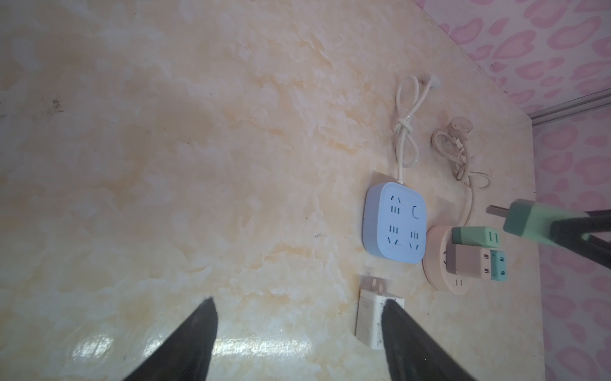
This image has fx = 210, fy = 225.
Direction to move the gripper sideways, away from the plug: left.
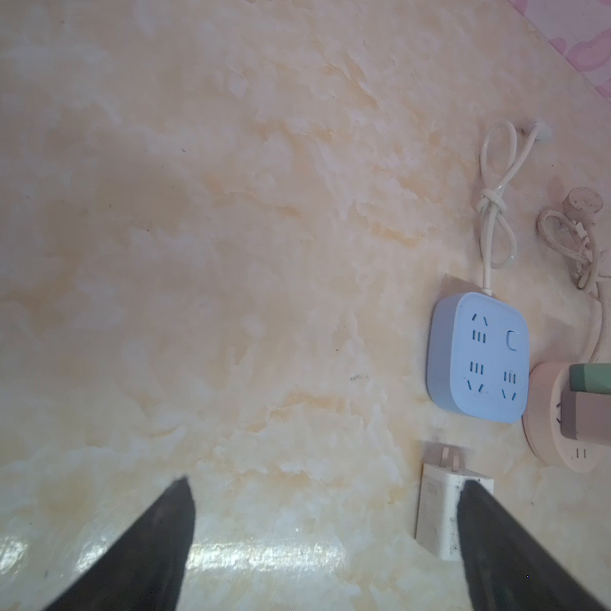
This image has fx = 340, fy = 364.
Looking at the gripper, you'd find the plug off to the right in this shot.
